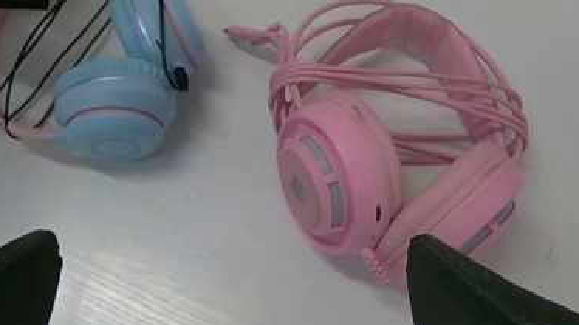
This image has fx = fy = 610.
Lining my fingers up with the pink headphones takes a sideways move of 2.2 in right.
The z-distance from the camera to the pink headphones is 13.9 in.
